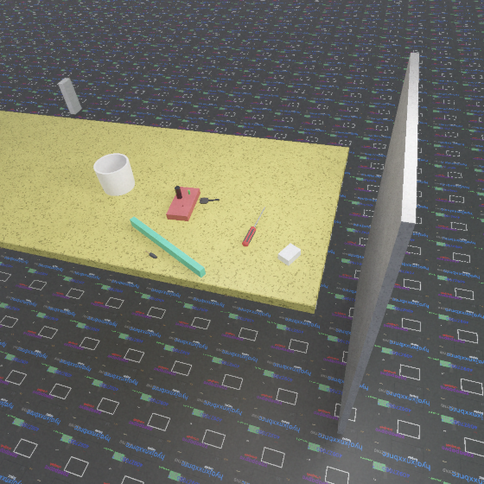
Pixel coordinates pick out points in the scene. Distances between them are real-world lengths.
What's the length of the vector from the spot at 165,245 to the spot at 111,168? 36.8 cm.
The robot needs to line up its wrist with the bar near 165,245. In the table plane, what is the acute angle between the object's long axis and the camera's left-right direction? 43°.
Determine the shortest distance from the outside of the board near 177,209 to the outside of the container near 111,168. 14.3 cm.
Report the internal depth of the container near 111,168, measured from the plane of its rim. 7.5 cm.
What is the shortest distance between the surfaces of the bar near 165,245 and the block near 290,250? 17.1 cm.
